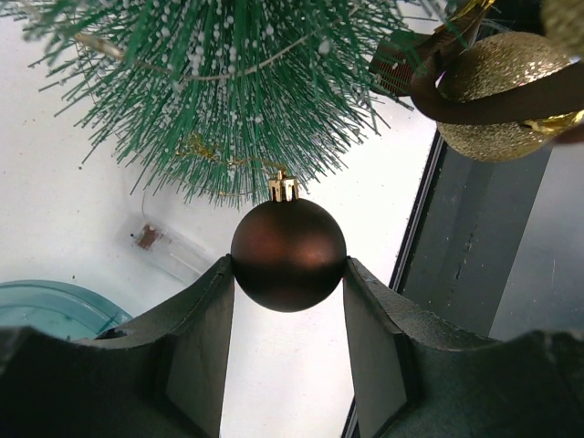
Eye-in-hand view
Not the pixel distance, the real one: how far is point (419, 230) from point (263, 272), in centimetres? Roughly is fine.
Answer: 30 centimetres
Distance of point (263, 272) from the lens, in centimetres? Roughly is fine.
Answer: 13 centimetres
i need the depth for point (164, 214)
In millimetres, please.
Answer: 331 millimetres
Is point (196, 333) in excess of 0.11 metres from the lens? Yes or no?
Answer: no
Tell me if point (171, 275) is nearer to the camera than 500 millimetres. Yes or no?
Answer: yes
